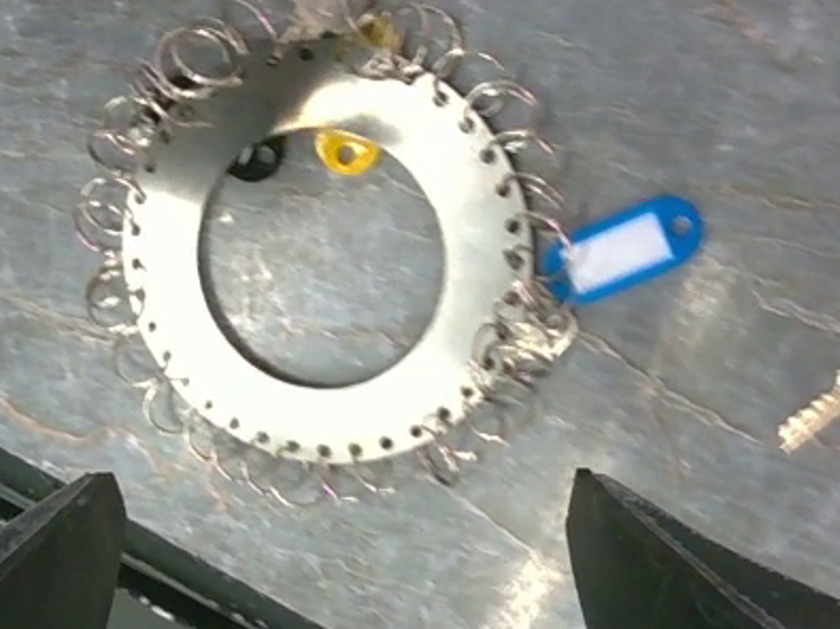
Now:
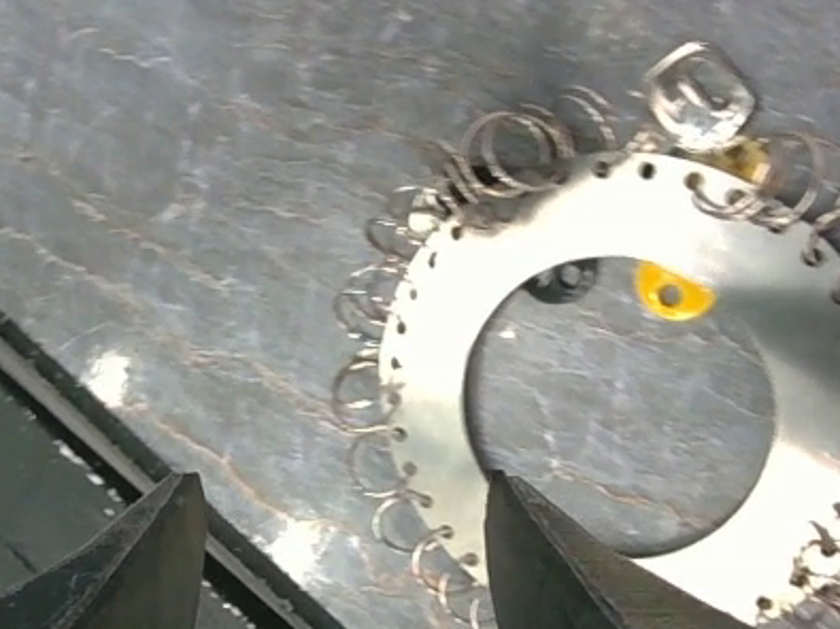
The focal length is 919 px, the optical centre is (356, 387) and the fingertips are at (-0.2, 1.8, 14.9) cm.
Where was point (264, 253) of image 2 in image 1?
[4, 194]
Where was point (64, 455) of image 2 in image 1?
out of view
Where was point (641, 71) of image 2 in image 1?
out of view
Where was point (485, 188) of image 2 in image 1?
[183, 91]
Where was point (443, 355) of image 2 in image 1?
[176, 250]
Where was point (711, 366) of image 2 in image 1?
[388, 207]
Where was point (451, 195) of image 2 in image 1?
[157, 102]
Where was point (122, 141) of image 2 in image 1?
out of view
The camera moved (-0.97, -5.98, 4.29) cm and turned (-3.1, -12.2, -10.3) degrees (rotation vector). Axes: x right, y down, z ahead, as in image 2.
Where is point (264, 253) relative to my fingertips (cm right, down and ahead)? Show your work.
Match in image 1: (4, 194)
Lens distortion: small
With the camera's turn undone = (4, 194) rotated by (3.1, 12.2, 10.3) degrees = (252, 112)
Disparity in y = 112 - 253 = -141 px
Pixels from centre = 112 - 387 = -275 px
Depth = (focal length × move down - pixels from centre × move ahead) / disparity = (919 × (-5.98) - (-275) × 4.29) / (-141) = (-5495.62 - (-1179.75)) / (-141) = -4315.87 / (-141) = 30.6 cm
Right of the camera = (x - centre x) × depth / focal length = (264 - 356) × 30.6 / 919 = -3.1 cm
Down from the camera = (y - centre y) × depth / focal length = (253 - 387) × 30.6 / 919 = -4.5 cm
From the fingertips = (right, down, depth) - fingertips = (-3.1, -4.5, 30.6) - (-0.2, 1.8, 14.9) = (-2.9, -6.3, 15.7) cm
Would closing now pinch that exact spot? no
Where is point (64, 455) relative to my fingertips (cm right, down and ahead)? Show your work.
Match in image 1: out of view, so can't triangulate
Estimated depth ≈ 37.3 cm
Right of the camera = (x - centre x) × depth / focal length = (64 - 356) × 37.3 / 919 = -11.9 cm
Down from the camera = (y - centre y) × depth / focal length = (455 - 387) × 37.3 / 919 = 2.8 cm
From the fingertips = (right, down, depth) - fingertips = (-11.9, 2.8, 37.3) - (-0.2, 1.8, 14.9) = (-11.7, 1.0, 22.4) cm
Would closing now pinch that exact spot? no
